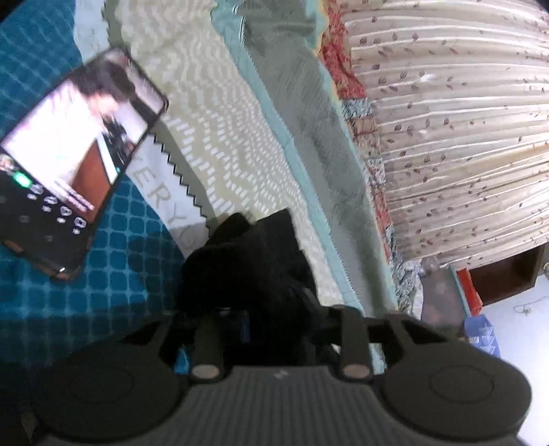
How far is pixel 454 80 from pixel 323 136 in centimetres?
102.7

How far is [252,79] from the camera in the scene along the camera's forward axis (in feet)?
1.29

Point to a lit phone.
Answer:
(75,154)

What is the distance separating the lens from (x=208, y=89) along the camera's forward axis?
0.795ft

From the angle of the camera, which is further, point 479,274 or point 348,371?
point 479,274

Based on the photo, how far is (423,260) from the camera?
1.55m

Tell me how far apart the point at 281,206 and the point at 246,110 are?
14.6 centimetres

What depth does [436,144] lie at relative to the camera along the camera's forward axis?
1149 mm

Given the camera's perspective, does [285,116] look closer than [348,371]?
No

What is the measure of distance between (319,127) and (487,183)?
1.30 m

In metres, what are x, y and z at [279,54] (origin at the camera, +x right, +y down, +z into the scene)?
(-0.004, -0.397, 0.459)

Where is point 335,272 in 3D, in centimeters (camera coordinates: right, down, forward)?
(12.3, 8.4, 56.5)

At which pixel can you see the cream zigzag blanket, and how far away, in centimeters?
(219, 120), 25.0 centimeters

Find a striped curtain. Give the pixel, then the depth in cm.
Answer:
(463, 137), 107.4 cm

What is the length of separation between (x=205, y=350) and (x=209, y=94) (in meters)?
0.27

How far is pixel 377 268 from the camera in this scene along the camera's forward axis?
2.568 feet

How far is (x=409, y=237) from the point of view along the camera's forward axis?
1.51 m

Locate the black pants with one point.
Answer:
[240,260]

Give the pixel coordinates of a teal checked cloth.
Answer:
(120, 257)

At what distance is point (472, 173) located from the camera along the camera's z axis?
1.17m

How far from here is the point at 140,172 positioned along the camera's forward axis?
14.0 cm

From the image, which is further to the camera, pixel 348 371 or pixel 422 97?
pixel 422 97
